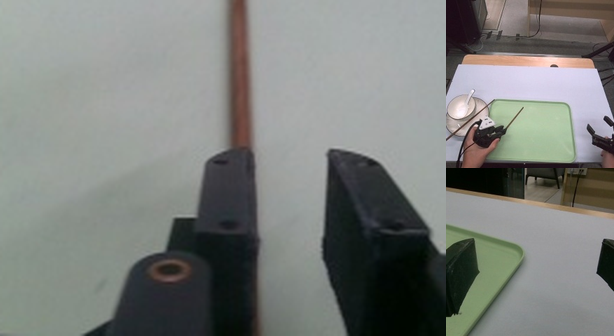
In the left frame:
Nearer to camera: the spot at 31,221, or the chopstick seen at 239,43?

spot at 31,221

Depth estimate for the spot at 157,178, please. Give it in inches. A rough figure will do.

5

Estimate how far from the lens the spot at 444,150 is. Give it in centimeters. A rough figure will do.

16

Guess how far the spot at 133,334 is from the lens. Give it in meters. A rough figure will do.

0.06

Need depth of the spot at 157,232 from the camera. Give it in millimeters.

129

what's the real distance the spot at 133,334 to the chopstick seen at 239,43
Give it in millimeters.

118

